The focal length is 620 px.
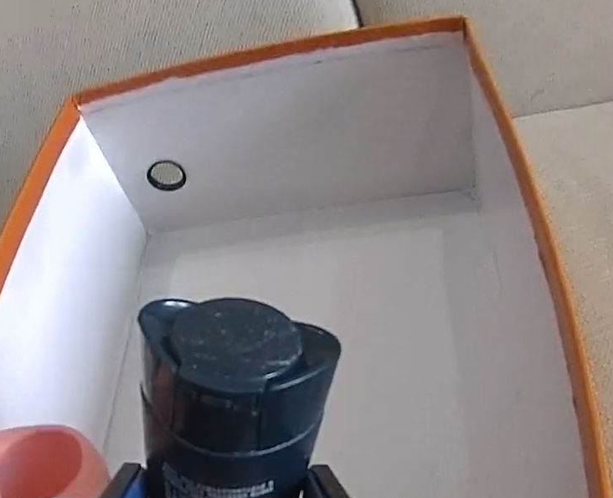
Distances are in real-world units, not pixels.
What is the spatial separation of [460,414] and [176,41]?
38.3cm

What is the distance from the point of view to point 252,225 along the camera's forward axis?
1.377 ft

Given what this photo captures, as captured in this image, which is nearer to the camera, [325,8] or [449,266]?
[449,266]

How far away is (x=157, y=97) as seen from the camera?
0.35 metres

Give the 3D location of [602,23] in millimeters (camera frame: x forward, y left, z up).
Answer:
(466, -252, 199)

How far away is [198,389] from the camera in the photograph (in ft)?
0.33

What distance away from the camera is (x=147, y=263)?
16.33 inches

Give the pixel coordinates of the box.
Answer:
[561, 306]

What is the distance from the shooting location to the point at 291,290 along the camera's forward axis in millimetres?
370

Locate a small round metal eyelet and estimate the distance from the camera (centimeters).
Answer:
[167, 176], 39.5 centimeters

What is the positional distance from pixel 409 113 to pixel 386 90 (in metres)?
0.02

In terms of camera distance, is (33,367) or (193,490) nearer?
(193,490)

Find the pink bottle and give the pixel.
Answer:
(37,480)

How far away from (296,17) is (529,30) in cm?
19.6

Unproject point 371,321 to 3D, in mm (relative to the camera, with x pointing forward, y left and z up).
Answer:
(339, -36, -39)

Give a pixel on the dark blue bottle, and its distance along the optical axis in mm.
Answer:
(228,462), 105 mm

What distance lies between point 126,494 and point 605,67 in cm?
52.0

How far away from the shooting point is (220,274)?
39.2 cm

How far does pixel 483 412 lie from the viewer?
279mm

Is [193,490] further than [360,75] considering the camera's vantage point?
No

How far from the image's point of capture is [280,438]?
106 millimetres
